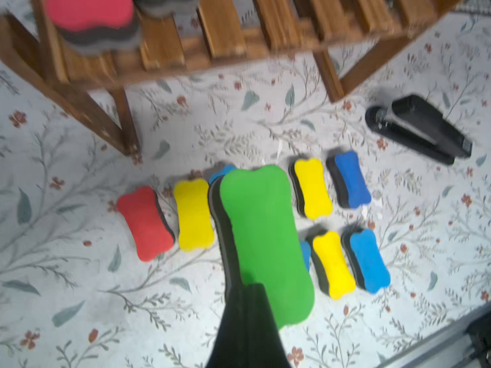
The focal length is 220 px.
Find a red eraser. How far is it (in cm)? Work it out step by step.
Pixel: (138, 206)
Edge pixels: (133, 193), (159, 253)
Apparent size = √((159 − 133)² + (253 − 193)²) = 65 px
Physical size ≈ 6.5 cm
Depth = focal length × physical size ÷ apparent size = 220 × 6.5 ÷ 65 = 22.0 cm
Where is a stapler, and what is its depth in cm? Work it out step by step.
Pixel: (444, 144)
Edge pixels: (411, 149), (431, 105)
Apparent size = √((431 − 411)² + (149 − 105)²) = 48 px
Physical size ≈ 6.9 cm
Depth = focal length × physical size ÷ apparent size = 220 × 6.9 ÷ 48 = 31.6 cm
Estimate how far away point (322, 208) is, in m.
0.27
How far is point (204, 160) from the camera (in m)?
0.27
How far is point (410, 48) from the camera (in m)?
0.38
